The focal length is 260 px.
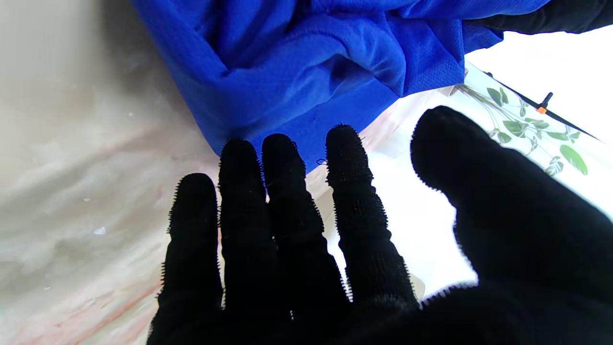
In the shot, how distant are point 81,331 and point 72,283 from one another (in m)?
0.074

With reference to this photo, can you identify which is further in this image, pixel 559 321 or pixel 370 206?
pixel 370 206

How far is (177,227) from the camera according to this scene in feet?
0.331

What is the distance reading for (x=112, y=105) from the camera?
0.362ft

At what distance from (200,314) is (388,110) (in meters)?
0.501

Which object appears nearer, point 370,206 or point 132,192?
point 370,206

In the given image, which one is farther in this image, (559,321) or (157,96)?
(157,96)

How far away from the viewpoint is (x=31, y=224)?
0.381ft

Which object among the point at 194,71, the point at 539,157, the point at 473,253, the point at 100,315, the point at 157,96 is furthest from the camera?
the point at 539,157

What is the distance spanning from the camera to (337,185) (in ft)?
0.357

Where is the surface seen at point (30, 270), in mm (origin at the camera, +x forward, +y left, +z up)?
(131, 142, -50)

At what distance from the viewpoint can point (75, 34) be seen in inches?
3.39

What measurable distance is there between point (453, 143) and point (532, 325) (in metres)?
0.044

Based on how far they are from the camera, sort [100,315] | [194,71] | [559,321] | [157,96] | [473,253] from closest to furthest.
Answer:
[559,321] < [473,253] < [194,71] < [157,96] < [100,315]

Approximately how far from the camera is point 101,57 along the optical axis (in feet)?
0.315

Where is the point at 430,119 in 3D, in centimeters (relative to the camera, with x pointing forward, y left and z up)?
(7.8, -3.7, 1.6)

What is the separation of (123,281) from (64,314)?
36mm

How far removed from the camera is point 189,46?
86 millimetres

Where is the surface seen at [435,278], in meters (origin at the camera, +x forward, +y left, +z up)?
(0.494, -0.242, -0.201)

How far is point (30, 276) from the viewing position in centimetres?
13.3

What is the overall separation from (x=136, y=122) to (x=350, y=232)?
0.111m

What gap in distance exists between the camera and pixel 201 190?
0.358ft

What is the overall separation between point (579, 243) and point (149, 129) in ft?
0.521
